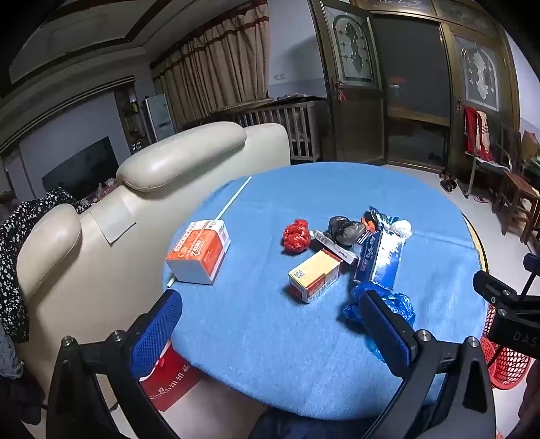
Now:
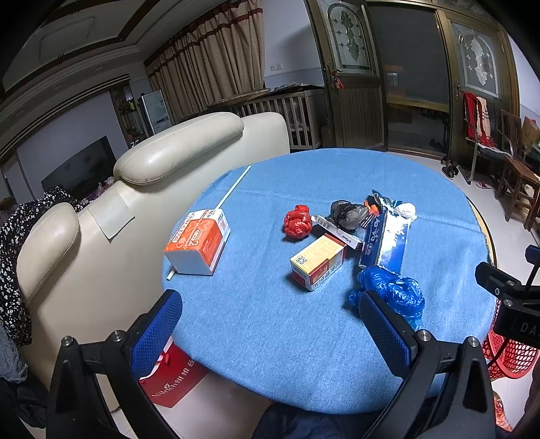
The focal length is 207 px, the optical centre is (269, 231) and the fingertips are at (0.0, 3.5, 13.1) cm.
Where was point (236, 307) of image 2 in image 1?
[235, 317]
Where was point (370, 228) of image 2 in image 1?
[366, 245]
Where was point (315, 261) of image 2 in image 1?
[312, 275]
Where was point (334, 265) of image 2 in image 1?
[331, 280]
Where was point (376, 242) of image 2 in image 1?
[371, 259]
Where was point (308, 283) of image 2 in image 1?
[305, 296]
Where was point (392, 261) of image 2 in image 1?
[386, 278]
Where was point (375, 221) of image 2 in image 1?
[371, 238]
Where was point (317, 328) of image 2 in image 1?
[312, 339]
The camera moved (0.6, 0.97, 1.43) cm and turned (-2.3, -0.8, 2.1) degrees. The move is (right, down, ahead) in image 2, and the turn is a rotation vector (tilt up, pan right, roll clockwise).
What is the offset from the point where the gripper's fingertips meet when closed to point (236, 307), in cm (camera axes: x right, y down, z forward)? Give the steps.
Same point in image 1: (235, 317)
Lens distortion: small
Without the rotation = (235, 317) rotated by (2.3, 0.8, -2.1) degrees = (241, 308)
Shift in x = 241 - 236 = 5 px, too small to triangulate
Depth by eye ≈ 33.1 cm
Right of the camera ≈ -5.6 cm
Down from the camera ≈ 12.8 cm
From the fingertips = (right, down, depth) - fingertips = (-5.6, 12.8, 33.1) - (0.0, 3.5, 13.1) = (-5.6, 9.3, 20.0) cm
Between the fingers? no
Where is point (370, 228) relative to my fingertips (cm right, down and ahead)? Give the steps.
Same point in image 1: (366, 245)
Lens distortion: small
Without the rotation = (366, 245) rotated by (2.3, 0.8, -2.1) degrees = (370, 233)
Shift in y = 233 - 228 = 5 px, too small to triangulate
Depth by eye ≈ 32.5 cm
Right of the camera ≈ 17.3 cm
Down from the camera ≈ -0.6 cm
From the fingertips = (right, down, depth) - fingertips = (17.3, -0.6, 32.5) - (0.0, 3.5, 13.1) = (17.3, -4.1, 19.4) cm
Between the fingers? no
